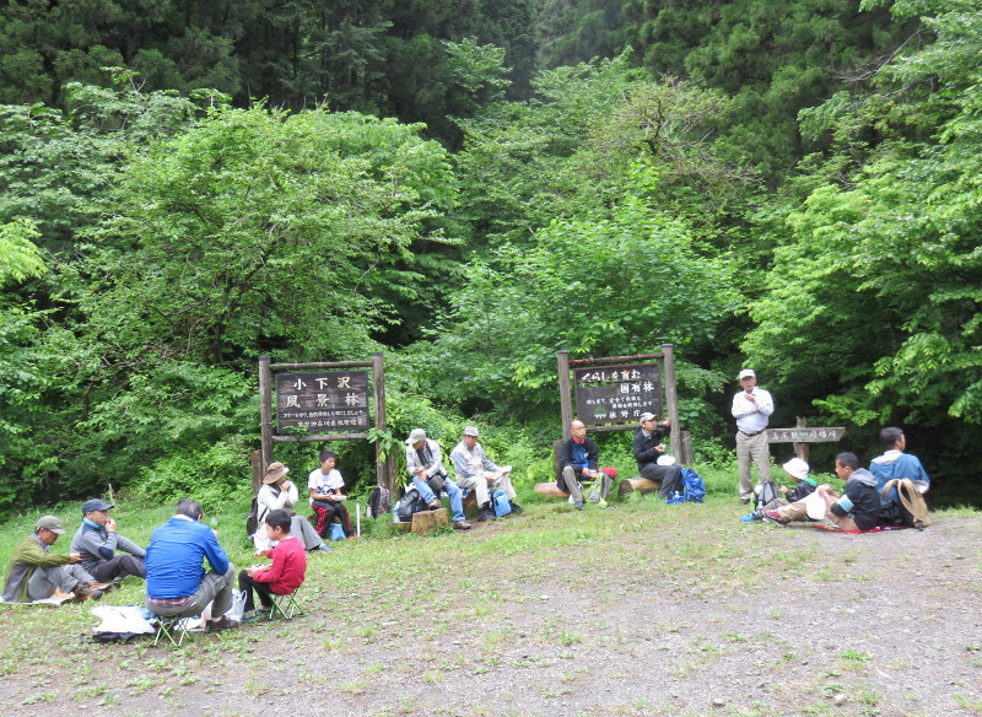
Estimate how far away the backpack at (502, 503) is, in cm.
1094.5
